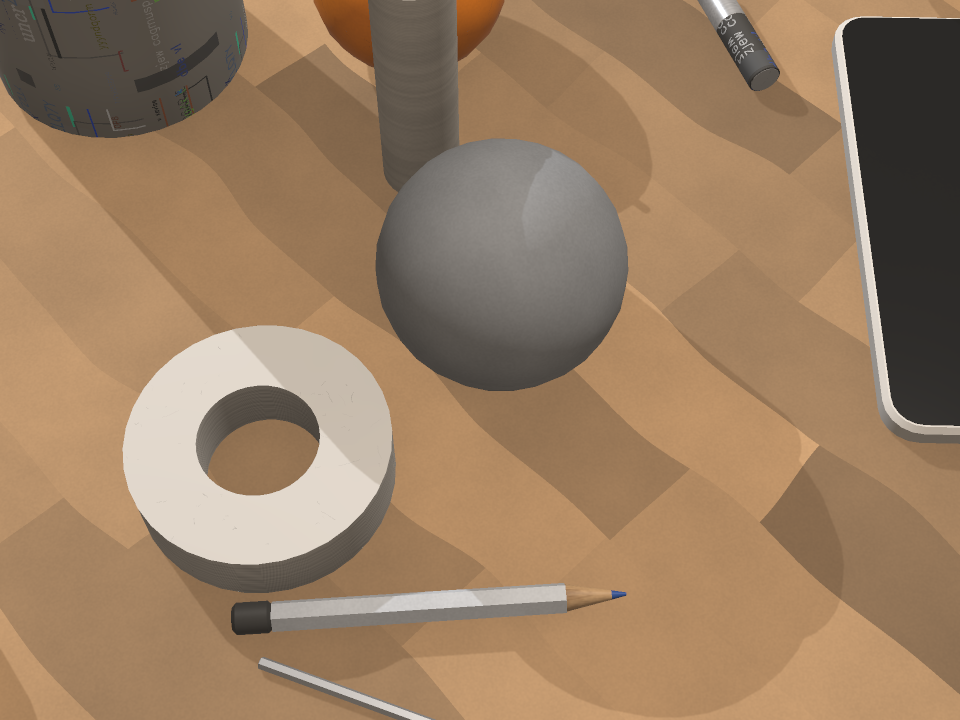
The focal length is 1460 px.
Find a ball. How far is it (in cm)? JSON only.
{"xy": [501, 264], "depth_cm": 35.3}
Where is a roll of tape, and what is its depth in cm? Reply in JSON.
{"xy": [232, 399], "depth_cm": 38.6}
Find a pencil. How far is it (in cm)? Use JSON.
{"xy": [413, 607], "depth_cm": 36.5}
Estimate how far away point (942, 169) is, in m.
0.434
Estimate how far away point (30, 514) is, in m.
0.386
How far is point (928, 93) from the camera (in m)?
0.449
